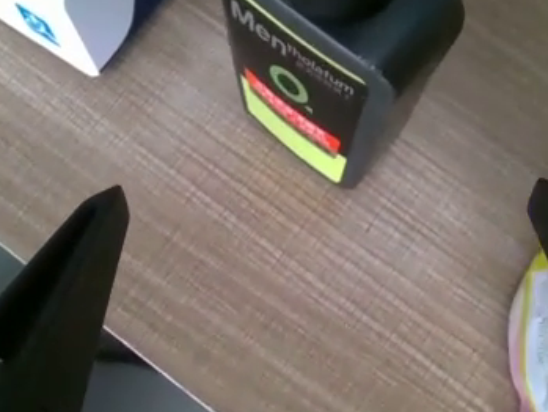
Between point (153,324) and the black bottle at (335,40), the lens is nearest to the black bottle at (335,40).
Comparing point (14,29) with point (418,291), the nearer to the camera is point (418,291).
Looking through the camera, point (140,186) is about 22 centimetres away.
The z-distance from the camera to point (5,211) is 22 centimetres.
